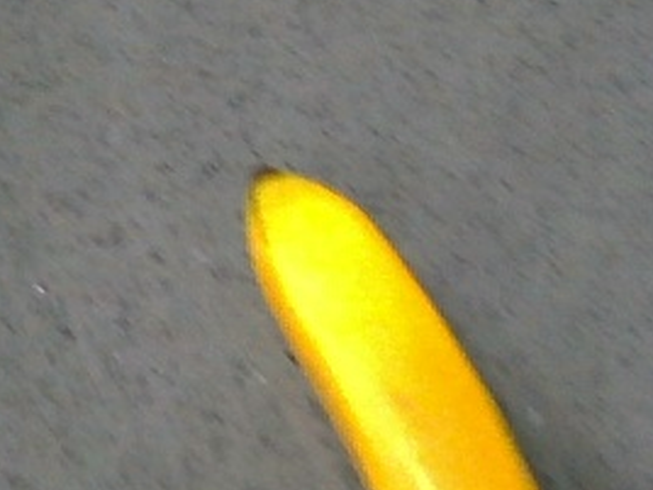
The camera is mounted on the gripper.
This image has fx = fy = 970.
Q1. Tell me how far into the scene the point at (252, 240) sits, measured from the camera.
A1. 24.8 centimetres.

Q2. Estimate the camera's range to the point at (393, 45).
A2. 31.3 centimetres.

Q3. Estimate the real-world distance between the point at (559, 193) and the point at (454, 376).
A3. 9.4 centimetres.

